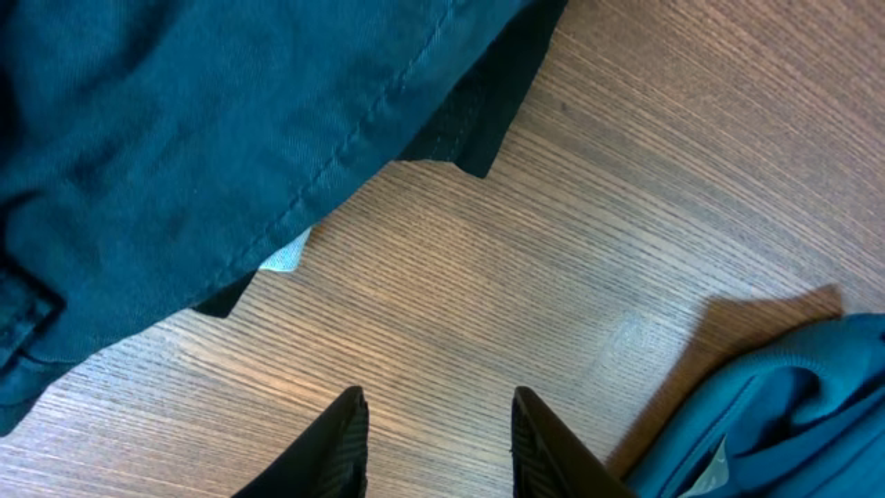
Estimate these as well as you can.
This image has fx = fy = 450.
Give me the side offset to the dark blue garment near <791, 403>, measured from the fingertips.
It comes to 166mm right.

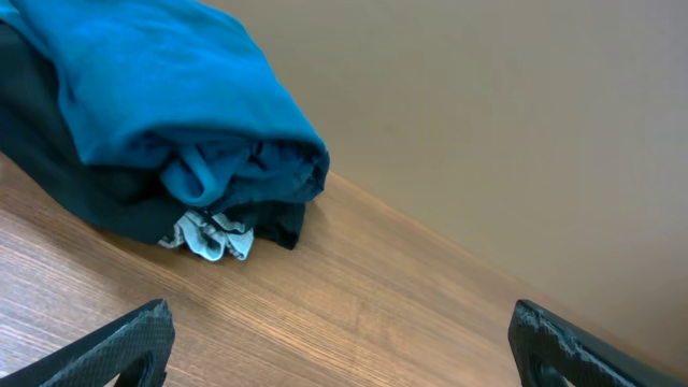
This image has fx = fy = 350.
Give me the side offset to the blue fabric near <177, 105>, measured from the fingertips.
It comes to 106mm left.

